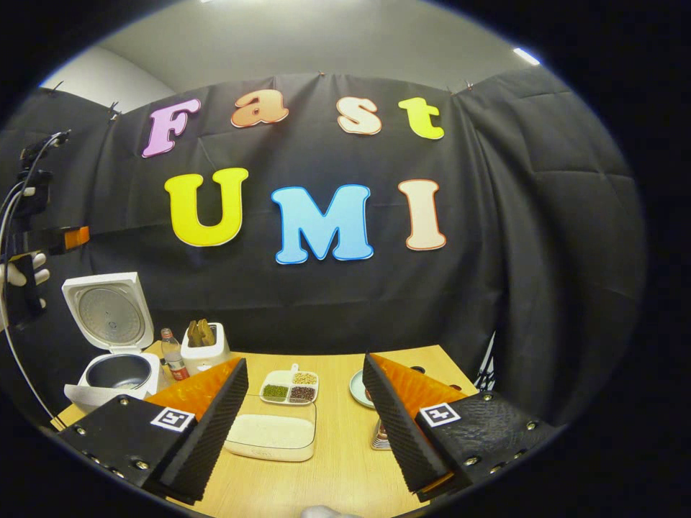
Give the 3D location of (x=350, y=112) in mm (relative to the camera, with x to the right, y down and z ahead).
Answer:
(56, -679, 782)

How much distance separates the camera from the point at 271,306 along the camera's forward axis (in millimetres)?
764

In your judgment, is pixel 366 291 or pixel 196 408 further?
pixel 366 291

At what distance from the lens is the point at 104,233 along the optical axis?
570 millimetres

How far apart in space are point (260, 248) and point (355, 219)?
346 millimetres

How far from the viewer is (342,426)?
0.397 meters

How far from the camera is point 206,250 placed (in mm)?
701

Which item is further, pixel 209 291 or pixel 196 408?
pixel 209 291

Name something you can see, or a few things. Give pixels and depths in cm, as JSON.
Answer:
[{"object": "white rice tray", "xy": [272, 437], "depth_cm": 33.9}, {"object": "white toaster", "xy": [204, 354], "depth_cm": 43.5}]

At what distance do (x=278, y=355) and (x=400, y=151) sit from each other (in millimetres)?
968

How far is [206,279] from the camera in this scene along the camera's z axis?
706 mm

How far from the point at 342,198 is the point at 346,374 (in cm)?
64.5

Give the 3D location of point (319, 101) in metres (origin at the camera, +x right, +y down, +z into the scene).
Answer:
(-0.066, -0.735, 0.751)

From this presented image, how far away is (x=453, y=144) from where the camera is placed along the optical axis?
0.855m

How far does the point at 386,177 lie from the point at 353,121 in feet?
0.994

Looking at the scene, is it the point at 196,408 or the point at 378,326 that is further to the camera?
the point at 378,326

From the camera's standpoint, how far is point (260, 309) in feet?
2.484

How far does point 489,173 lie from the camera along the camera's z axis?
815 mm
